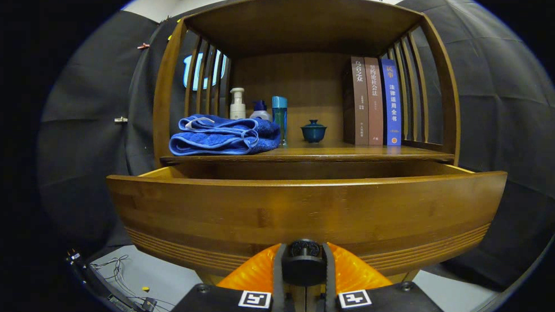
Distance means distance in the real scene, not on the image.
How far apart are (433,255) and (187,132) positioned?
0.41m

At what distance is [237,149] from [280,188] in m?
0.17

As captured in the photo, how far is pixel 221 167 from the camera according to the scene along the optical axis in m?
0.35

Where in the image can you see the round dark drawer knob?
(304,256)

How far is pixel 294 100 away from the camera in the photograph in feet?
1.93

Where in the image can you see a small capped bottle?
(260, 110)

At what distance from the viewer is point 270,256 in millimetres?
113

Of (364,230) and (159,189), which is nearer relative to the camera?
(364,230)

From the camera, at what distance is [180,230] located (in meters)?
0.16

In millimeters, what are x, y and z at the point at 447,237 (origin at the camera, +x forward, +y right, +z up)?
(114, 177, -98)

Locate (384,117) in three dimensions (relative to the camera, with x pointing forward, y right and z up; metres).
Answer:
(0.398, 0.262, 0.117)

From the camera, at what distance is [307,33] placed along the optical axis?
41.5 cm

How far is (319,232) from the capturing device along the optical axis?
13.7cm

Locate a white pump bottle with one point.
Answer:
[237, 104]

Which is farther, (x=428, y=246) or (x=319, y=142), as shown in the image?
(x=319, y=142)

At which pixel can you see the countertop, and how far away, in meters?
(336, 153), 0.266 meters

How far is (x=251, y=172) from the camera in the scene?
337mm

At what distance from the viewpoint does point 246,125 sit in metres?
0.32

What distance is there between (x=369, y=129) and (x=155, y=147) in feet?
1.55

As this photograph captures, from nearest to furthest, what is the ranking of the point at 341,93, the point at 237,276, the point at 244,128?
the point at 237,276 < the point at 244,128 < the point at 341,93

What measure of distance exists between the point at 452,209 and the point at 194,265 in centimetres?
28.6
